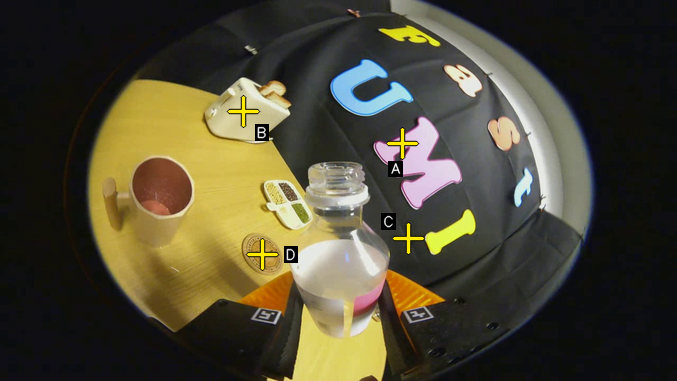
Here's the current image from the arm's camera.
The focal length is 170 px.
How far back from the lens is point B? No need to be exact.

31 cm

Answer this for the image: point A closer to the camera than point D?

Nope

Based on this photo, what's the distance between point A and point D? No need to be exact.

64 cm

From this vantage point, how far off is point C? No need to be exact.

73 cm

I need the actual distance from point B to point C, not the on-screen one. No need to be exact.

81 cm

